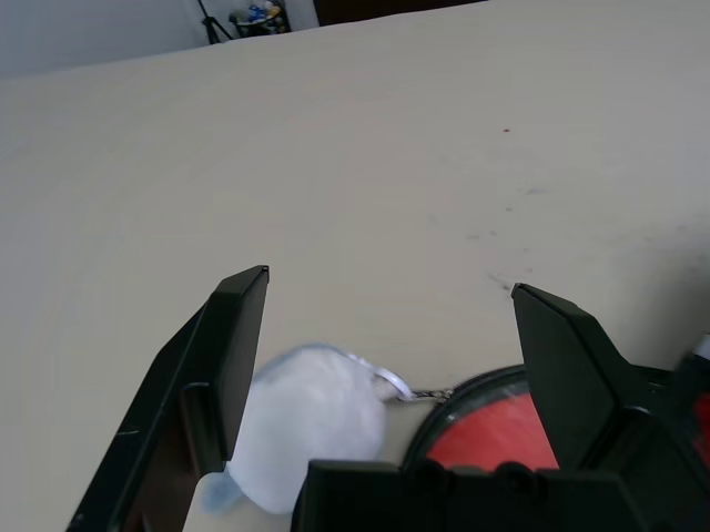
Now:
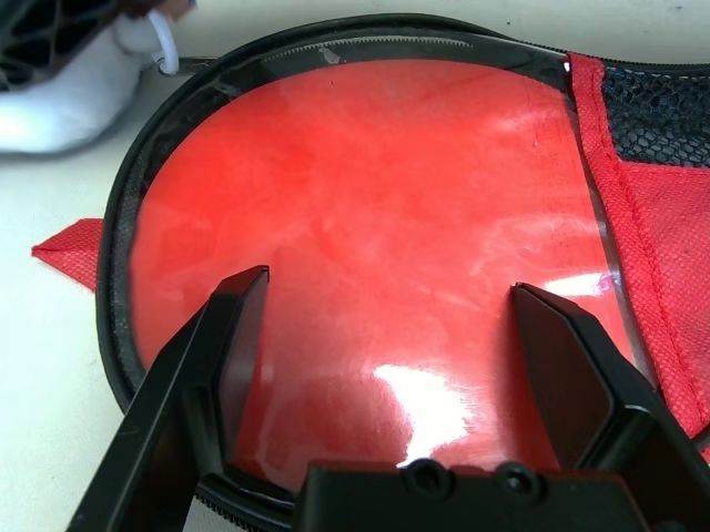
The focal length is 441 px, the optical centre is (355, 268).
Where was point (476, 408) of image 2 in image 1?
out of view
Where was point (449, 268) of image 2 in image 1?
out of view
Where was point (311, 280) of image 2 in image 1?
out of view
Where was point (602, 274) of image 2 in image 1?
out of view
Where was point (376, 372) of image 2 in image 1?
out of view
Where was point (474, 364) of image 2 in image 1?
out of view
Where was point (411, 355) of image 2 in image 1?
out of view
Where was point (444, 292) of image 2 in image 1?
out of view
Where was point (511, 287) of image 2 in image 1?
out of view
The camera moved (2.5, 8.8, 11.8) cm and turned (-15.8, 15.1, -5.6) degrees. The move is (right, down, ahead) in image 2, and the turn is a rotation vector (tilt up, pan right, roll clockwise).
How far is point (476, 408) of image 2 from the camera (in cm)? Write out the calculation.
Same point in image 1: out of view, so can't triangulate
Depth ≈ 11.5 cm
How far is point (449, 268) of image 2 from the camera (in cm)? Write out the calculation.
Same point in image 1: out of view, so can't triangulate
Depth ≈ 13.2 cm
